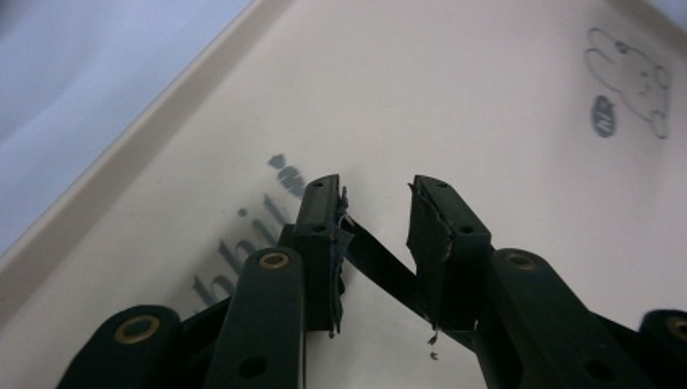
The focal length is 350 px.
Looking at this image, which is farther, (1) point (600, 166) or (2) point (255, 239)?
(1) point (600, 166)

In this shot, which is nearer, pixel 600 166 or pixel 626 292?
pixel 626 292

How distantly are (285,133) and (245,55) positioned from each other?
1.41 inches

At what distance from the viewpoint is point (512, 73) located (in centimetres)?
19.2

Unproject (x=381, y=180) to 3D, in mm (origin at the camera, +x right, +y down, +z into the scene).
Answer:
(15, -6, 142)

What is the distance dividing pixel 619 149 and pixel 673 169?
42 millimetres

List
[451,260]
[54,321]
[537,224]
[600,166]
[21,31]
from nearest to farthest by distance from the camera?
[451,260] < [54,321] < [21,31] < [537,224] < [600,166]

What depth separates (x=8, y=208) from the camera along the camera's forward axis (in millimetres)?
102

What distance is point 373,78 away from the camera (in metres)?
0.158

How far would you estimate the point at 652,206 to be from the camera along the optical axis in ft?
0.635

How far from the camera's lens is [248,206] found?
0.398ft

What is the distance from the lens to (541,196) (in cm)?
16.9

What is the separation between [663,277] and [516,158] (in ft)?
0.326

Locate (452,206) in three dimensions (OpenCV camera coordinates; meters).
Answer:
(0.026, 0.003, 0.084)

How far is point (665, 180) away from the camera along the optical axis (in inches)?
8.05

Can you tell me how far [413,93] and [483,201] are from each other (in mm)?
59

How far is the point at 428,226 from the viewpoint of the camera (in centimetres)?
8.7
